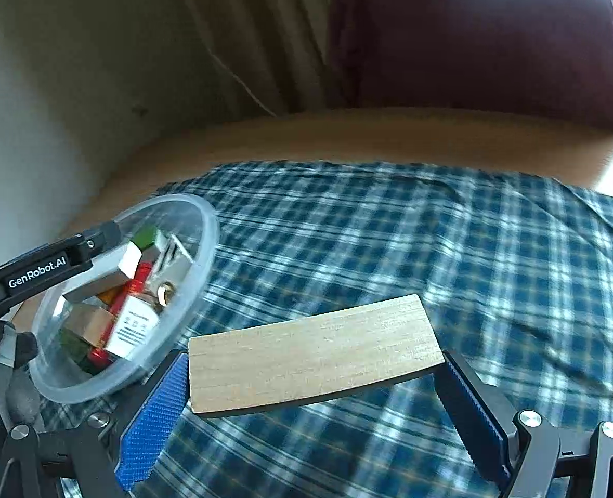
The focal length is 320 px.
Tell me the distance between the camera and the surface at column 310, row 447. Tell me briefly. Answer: It's roughly 0.146 m from the lens.
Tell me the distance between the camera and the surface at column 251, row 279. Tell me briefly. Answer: It's roughly 0.248 m from the lens.
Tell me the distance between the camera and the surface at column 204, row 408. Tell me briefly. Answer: It's roughly 0.094 m from the lens.
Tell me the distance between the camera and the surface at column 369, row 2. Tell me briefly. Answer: It's roughly 0.416 m from the lens.
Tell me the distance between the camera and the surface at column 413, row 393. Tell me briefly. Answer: It's roughly 0.149 m from the lens.
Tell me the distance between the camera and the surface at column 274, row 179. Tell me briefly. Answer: It's roughly 0.366 m from the lens.
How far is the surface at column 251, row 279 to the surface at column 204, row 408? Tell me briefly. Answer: About 0.157 m.
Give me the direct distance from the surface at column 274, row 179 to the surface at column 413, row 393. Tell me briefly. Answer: My estimate is 0.283 m.
